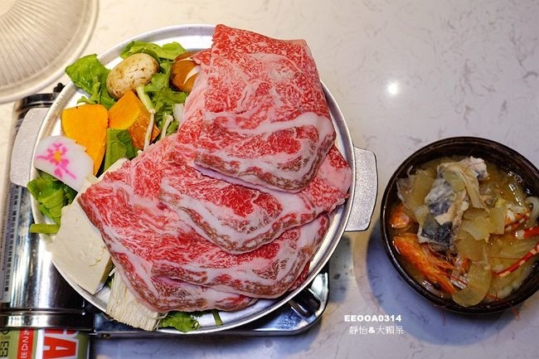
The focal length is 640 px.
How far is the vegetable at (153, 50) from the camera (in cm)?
50.0
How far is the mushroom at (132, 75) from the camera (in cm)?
48.8
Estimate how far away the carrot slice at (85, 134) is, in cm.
47.9
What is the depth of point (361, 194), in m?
0.45
